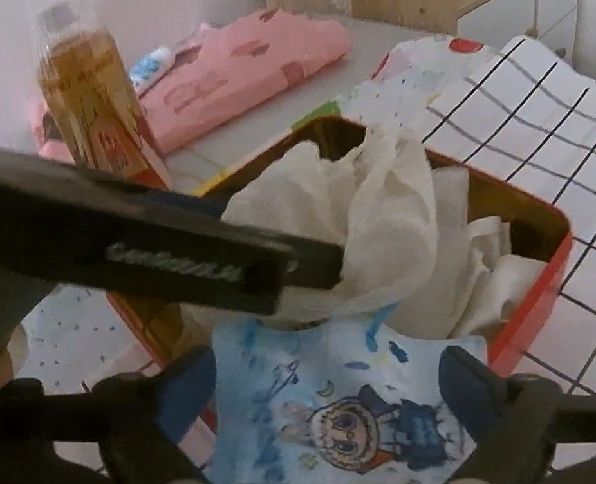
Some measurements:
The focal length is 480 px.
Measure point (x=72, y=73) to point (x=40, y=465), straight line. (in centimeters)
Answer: 31.0
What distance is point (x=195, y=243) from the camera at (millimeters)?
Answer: 127
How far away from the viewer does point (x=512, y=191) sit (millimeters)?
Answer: 237
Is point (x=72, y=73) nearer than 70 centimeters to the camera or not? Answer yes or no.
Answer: Yes
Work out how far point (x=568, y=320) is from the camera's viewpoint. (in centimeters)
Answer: 24.2
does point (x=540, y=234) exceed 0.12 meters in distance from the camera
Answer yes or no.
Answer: Yes
